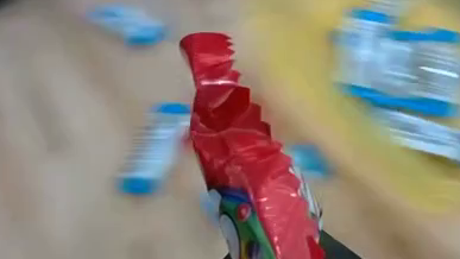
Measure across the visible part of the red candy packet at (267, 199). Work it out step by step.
Real size ≈ 1.8 cm
Edge pixels: (219, 216), (303, 187)
Apparent size = √((303 − 219)² + (216 − 187)²) = 89 px
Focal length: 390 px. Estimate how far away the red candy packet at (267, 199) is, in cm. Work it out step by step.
Distance from the camera = focal length × real size / apparent size = 390 × 1.8 / 89 = 7.9 cm
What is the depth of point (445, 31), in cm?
35.7
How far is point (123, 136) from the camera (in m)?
0.364
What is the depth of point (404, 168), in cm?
30.4
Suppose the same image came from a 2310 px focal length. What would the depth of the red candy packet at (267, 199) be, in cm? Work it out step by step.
Distance from the camera = focal length × real size / apparent size = 2310 × 1.8 / 89 = 46.7 cm
